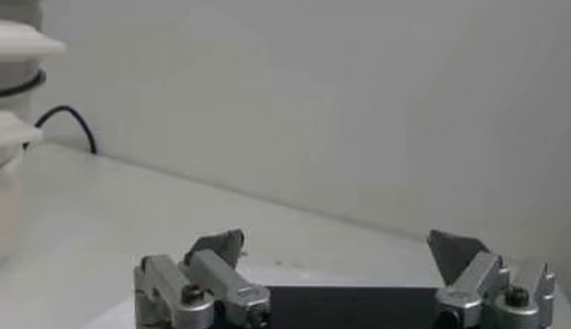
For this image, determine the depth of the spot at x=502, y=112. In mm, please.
Roughly 538 mm from the viewpoint.
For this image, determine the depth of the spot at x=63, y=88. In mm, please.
Roughly 697 mm from the viewpoint.
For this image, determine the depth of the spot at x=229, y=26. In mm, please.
Roughly 607 mm from the viewpoint.
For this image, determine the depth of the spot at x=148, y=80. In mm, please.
Roughly 656 mm from the viewpoint.
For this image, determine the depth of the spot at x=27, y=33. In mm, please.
Roughly 318 mm from the viewpoint.
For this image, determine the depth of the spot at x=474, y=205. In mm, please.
Roughly 575 mm from the viewpoint.
